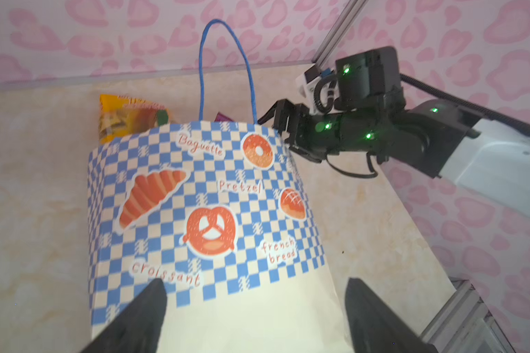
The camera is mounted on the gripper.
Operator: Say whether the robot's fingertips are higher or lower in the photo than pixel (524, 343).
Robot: higher
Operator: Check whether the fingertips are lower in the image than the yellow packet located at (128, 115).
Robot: yes
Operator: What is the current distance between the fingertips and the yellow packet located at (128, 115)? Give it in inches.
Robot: 15.3 inches
